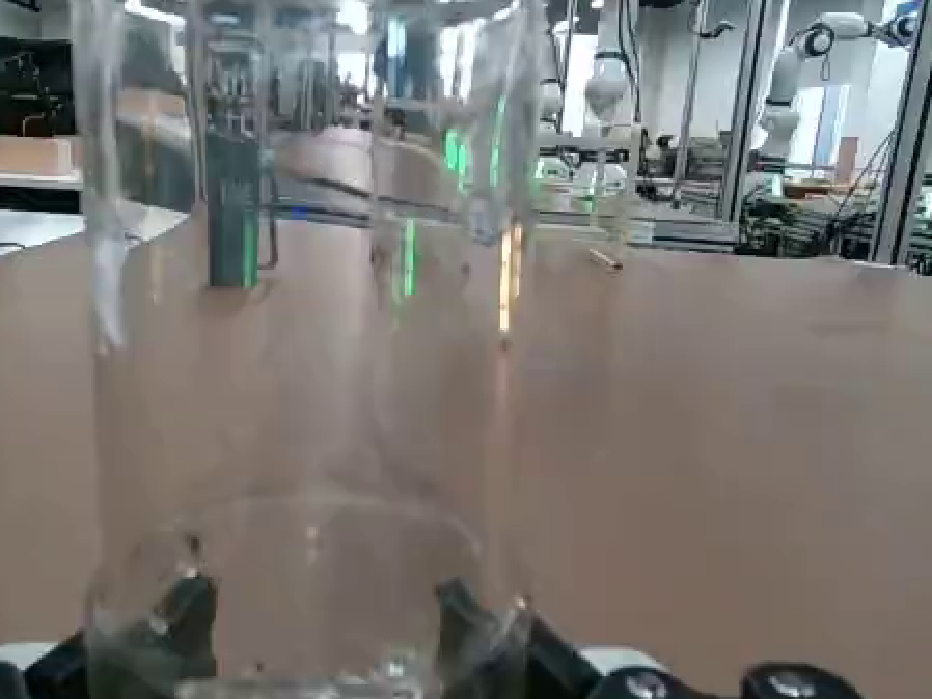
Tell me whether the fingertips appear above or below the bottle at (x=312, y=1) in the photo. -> below
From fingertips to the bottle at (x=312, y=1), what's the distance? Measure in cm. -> 11 centimeters
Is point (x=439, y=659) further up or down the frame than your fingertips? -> down
